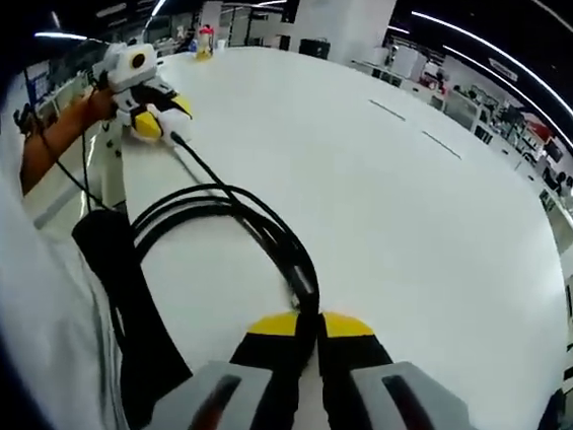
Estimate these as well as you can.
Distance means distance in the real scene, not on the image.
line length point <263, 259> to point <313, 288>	0.042 m
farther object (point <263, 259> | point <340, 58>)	Point <340, 58>
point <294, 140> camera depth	0.271 m
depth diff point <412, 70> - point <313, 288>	1.596 m
